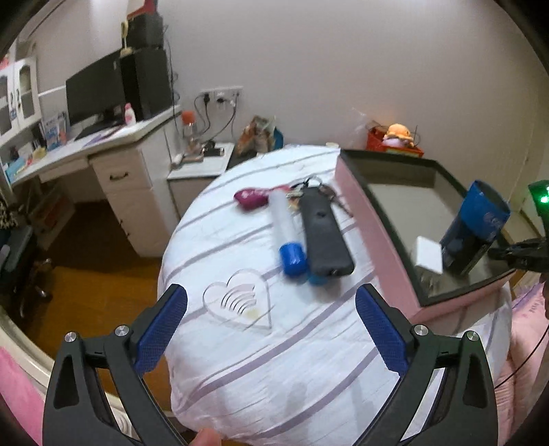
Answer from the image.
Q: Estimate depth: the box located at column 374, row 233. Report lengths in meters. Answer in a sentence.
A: From where the picture was taken, the box located at column 374, row 233 is about 0.23 meters away.
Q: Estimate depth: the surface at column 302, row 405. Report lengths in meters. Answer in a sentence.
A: From where the picture was taken, the surface at column 302, row 405 is about 0.12 meters away.
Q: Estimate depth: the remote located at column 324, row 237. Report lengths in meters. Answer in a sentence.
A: From where the picture was taken, the remote located at column 324, row 237 is about 0.22 meters away.
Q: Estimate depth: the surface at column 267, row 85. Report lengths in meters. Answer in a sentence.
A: From where the picture was taken, the surface at column 267, row 85 is about 1.00 meters away.
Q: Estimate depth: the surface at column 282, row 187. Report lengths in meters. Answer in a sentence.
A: From where the picture was taken, the surface at column 282, row 187 is about 0.34 meters away.
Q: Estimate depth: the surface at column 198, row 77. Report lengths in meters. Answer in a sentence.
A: From where the picture was taken, the surface at column 198, row 77 is about 0.95 meters away.
